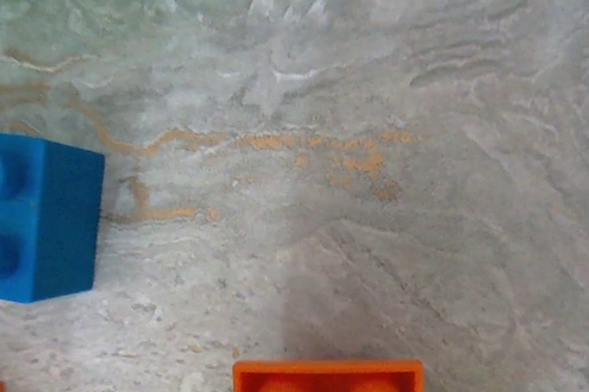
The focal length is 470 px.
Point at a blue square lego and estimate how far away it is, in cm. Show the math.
Position in the image: (20, 196)
Edge pixels: (7, 299), (23, 136)
Size in the image = √((23 − 7)² + (299 − 136)²) = 164 px
Actual size ≈ 3.1 cm
Depth = focal length × actual size ÷ size in the image = 470 × 3.1 ÷ 164 = 8.9 cm
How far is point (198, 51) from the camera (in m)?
0.099
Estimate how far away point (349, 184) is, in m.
0.097
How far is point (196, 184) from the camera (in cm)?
10.1
